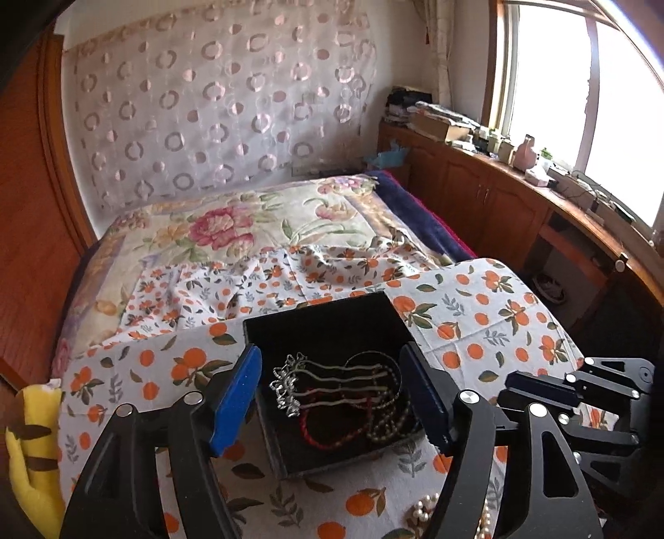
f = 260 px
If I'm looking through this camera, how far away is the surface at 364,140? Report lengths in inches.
72.9 inches
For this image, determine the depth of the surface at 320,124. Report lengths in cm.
165.8 centimeters
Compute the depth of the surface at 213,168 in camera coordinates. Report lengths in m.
1.589 meters
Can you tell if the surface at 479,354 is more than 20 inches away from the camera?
no
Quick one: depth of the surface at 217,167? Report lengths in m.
1.602 meters
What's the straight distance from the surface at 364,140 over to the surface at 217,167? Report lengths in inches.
46.3 inches
